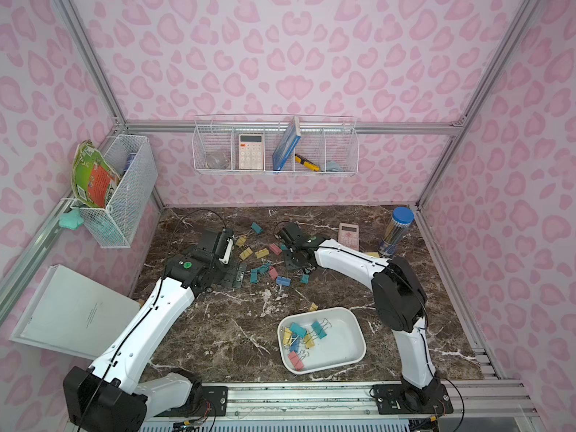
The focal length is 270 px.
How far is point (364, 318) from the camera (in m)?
0.902
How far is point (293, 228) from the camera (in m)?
0.781
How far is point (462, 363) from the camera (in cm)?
81.0
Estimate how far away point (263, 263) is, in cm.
104.0
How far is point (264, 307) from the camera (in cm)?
92.6
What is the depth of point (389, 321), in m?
0.558
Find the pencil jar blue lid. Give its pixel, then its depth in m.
(402, 217), 0.927 m
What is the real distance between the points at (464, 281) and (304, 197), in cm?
70.2
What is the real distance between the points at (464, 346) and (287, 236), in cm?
64.6
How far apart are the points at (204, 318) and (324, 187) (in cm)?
72.1
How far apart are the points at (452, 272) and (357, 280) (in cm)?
67.2
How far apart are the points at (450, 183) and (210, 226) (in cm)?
99.4
